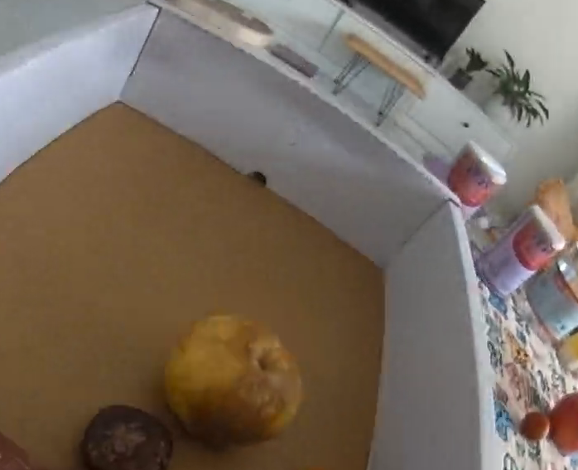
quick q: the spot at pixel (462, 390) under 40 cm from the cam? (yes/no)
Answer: Yes
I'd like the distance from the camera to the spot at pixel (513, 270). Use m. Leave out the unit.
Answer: 0.615
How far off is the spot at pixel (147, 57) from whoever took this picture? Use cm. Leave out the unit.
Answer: 39.9
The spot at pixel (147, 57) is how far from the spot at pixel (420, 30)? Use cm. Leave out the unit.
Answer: 270.9
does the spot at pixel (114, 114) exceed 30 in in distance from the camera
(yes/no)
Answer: No
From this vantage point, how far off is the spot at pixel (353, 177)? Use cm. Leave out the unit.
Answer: 43.3
